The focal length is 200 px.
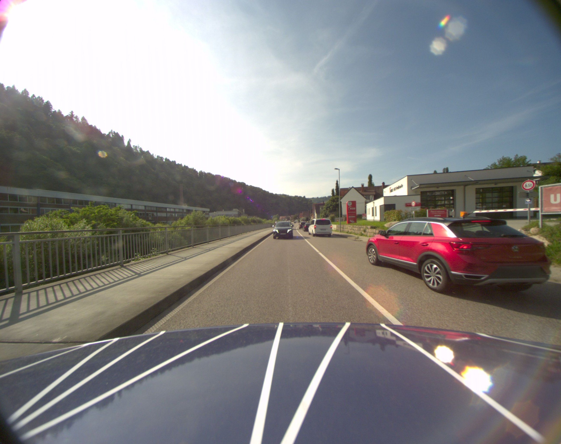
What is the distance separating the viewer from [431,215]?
14.9 meters

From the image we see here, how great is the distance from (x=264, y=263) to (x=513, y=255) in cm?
664

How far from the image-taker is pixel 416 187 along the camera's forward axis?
86.9ft

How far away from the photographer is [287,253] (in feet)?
34.8

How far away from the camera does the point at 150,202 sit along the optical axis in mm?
74076

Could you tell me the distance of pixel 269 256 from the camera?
9852mm

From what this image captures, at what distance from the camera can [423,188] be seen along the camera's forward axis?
1025 inches

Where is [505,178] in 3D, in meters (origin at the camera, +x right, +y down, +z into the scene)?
(27.32, -5.50, 24.06)

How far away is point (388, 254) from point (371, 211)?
101 ft

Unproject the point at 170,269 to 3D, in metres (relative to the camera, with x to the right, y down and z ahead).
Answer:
(-3.65, 1.49, 6.50)

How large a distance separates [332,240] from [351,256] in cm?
828

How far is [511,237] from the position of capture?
123 inches

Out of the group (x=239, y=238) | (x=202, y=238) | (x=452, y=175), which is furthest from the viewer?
(x=452, y=175)

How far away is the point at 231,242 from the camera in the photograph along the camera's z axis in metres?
14.8

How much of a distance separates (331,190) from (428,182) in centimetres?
5404

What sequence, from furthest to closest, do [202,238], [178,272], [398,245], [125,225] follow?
[125,225] → [202,238] → [178,272] → [398,245]

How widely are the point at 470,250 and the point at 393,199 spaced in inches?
961

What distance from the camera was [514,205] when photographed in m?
24.1

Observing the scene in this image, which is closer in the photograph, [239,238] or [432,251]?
[432,251]

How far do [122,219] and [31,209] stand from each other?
81.9 feet

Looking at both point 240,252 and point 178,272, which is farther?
point 240,252

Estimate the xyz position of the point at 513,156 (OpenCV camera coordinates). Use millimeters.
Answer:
(56751, -16553, 48125)

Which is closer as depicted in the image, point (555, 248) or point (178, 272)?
point (555, 248)
